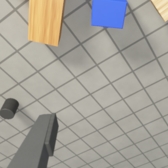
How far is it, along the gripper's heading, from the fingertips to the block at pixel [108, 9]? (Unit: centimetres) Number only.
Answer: 19.1
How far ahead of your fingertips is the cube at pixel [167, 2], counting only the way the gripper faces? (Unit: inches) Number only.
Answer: 8.1
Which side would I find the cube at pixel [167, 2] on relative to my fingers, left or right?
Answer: right
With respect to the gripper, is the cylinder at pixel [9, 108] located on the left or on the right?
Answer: left
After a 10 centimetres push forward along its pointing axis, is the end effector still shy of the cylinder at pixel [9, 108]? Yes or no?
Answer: Yes
